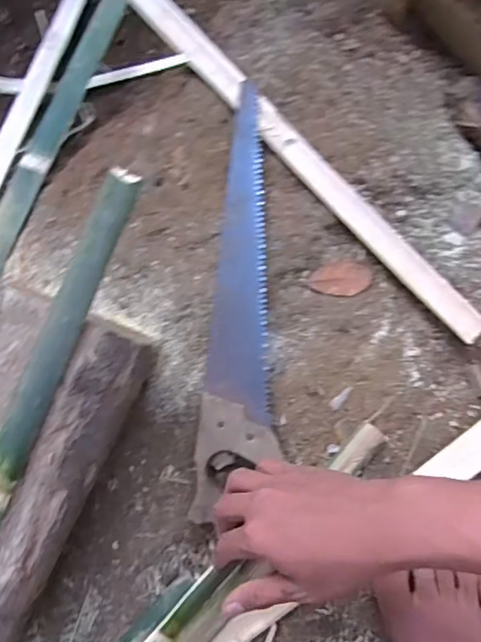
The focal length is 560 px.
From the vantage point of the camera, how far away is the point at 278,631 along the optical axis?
464 mm

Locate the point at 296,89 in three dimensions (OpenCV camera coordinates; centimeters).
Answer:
(5.0, -21.3, 55.9)

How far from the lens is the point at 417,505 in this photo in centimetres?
33.0

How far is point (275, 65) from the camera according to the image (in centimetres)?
56.1

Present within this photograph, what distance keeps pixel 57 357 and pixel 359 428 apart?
27.4 cm

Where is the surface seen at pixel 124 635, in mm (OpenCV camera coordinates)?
(-104, 282, 461)

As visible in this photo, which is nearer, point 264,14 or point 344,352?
point 344,352

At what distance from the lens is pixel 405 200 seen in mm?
555

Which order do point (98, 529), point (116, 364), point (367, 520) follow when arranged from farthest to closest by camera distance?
1. point (98, 529)
2. point (116, 364)
3. point (367, 520)

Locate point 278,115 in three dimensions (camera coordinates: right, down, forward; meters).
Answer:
(0.032, -0.186, 0.545)

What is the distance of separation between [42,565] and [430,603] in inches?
12.71

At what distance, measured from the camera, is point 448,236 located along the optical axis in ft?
1.818

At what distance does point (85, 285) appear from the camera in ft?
1.236

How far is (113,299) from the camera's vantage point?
51.7cm

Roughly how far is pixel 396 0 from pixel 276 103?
13.2 centimetres

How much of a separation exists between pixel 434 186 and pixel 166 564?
0.428m

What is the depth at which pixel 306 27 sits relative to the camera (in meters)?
0.572

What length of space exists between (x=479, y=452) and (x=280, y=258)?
0.799 feet

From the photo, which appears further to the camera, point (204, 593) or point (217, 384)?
point (217, 384)

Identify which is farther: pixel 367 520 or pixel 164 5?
pixel 164 5

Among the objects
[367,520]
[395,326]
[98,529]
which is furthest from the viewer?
[395,326]

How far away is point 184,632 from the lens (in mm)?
453

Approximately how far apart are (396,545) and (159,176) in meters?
0.389
